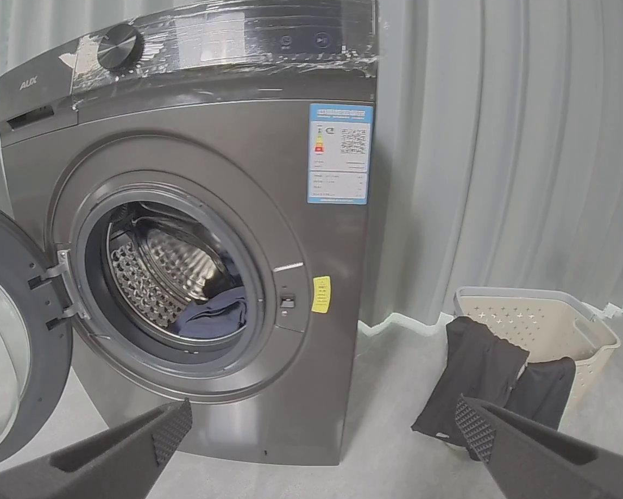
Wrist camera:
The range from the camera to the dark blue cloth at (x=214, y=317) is 569mm.
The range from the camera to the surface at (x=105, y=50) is 249mm.
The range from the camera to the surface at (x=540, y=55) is 700mm.
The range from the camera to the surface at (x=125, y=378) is 461mm.
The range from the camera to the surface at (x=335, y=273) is 359mm.
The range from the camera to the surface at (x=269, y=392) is 446mm.
